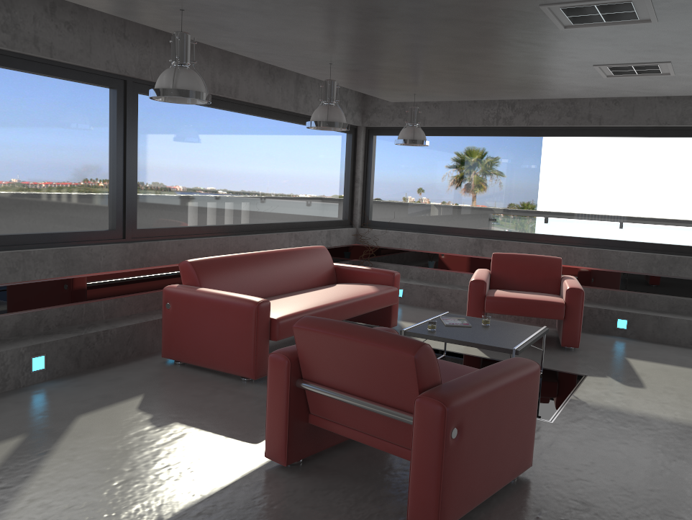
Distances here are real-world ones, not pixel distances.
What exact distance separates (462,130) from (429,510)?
21.7 ft

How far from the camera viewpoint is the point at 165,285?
20.6 feet

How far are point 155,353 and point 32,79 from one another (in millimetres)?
2492

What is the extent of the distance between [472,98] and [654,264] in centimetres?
293

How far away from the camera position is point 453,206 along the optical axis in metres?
8.94

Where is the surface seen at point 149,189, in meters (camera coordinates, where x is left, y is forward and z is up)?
(1.90, 6.19, 0.69)

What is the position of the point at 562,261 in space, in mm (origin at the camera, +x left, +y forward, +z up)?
(-2515, 7400, -13)

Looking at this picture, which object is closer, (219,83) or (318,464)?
(318,464)

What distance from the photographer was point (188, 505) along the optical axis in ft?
10.3

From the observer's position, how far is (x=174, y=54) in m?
4.04

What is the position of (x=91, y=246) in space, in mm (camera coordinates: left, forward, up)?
(2185, 5503, 114)

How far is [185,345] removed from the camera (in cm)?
535

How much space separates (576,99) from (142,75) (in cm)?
511

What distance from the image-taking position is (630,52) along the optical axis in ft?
15.0

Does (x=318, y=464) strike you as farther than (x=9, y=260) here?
No

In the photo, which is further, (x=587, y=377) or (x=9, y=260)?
(x=587, y=377)

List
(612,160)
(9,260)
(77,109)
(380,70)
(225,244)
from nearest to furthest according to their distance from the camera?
(9,260)
(77,109)
(380,70)
(225,244)
(612,160)

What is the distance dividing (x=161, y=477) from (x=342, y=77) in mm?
4225

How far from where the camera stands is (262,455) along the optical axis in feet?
12.3

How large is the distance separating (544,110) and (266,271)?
13.9 ft

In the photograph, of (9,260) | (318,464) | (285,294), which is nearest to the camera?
(318,464)

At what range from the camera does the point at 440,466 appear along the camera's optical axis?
2.86 metres

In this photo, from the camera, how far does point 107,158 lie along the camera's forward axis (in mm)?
5732
